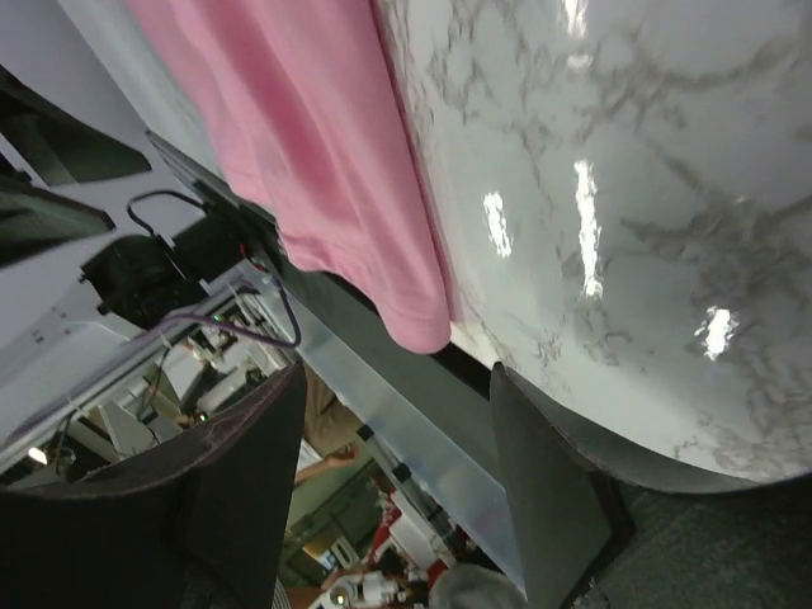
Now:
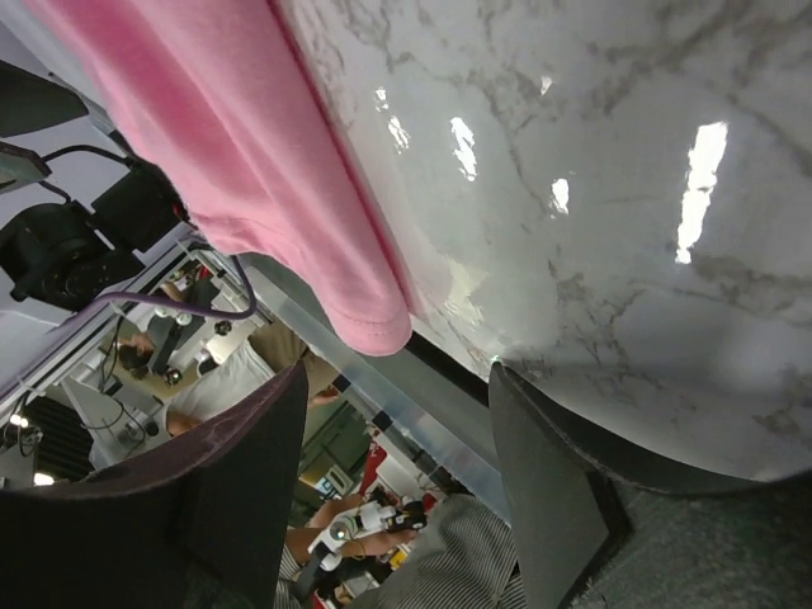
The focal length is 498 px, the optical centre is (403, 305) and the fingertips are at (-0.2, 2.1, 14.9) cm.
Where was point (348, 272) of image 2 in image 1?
[409, 277]
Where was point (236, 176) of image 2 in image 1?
[329, 202]
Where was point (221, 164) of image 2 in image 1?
[320, 191]
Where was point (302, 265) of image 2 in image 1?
[366, 280]
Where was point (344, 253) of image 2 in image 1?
[408, 261]
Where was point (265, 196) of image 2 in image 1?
[351, 216]
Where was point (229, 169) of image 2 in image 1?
[325, 195]
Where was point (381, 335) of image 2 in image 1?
[427, 332]
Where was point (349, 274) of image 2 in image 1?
[409, 279]
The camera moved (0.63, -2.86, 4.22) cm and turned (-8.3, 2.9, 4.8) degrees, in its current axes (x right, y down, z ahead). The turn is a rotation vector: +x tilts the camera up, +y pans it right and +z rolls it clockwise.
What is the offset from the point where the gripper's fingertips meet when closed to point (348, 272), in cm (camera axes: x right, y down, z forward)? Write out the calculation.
Match in image 1: (409, 277)
Lens distortion: small
Corrected for the turn = (409, 277) rotated by (8.3, -2.9, -4.8) degrees = (378, 204)
Parallax in y = 204 - 272 = -68 px
Pixels from centre = 204 - 305 = -101 px
Depth = (focal length * move down - pixels from centre * move ahead) / parallax = (498 * (-2.86) - (-101) * 4.22) / (-68) = (-1424.28 - (-426.22)) / (-68) = -998.06 / (-68) = 14.7 cm
Right of the camera = (x - centre x) * depth / focal length = (348 - 403) * 14.7 / 498 = -1.6 cm
Down from the camera = (y - centre y) * depth / focal length = (272 - 305) * 14.7 / 498 = -1.0 cm
From the fingertips = (right, down, depth) - fingertips = (-1.6, -1.0, 14.7) - (-0.2, 2.1, 14.9) = (-1.4, -3.1, -0.2) cm
Between the fingers? no
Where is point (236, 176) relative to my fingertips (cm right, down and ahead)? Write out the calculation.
Match in image 1: (329, 202)
Lens distortion: small
Corrected for the turn = (329, 202) rotated by (8.3, -2.9, -4.8) degrees = (287, 131)
Parallax in x = 287 - 236 = 51 px
Pixels from centre = 287 - 403 = -116 px
Depth = (focal length * move right - pixels from centre * move ahead) / parallax = (498 * 0.63 - (-116) * 4.22) / 51 = (313.74 - (-489.52)) / 51 = 803.26 / 51 = 15.8 cm
Right of the camera = (x - centre x) * depth / focal length = (236 - 403) * 15.8 / 498 = -5.3 cm
Down from the camera = (y - centre y) * depth / focal length = (176 - 305) * 15.8 / 498 = -4.1 cm
From the fingertips = (right, down, depth) - fingertips = (-5.3, -4.1, 15.8) - (-0.2, 2.1, 14.9) = (-5.1, -6.2, 0.9) cm
Between the fingers? no
